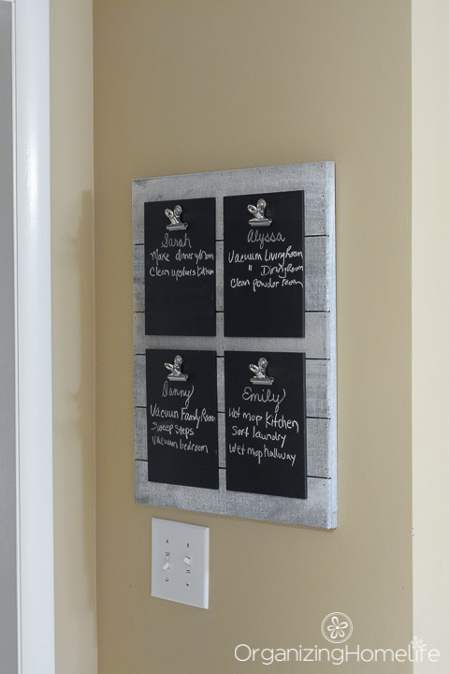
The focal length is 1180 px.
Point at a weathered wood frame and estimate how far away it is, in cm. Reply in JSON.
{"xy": [307, 344], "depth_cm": 160.0}
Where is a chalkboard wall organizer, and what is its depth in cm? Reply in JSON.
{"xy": [239, 339], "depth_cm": 165.7}
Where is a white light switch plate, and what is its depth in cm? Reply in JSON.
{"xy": [180, 563], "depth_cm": 173.3}
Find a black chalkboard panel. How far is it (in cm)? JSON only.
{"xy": [266, 424], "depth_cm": 162.6}
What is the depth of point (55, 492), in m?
1.766
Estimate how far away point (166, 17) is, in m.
1.749
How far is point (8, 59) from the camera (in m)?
1.707
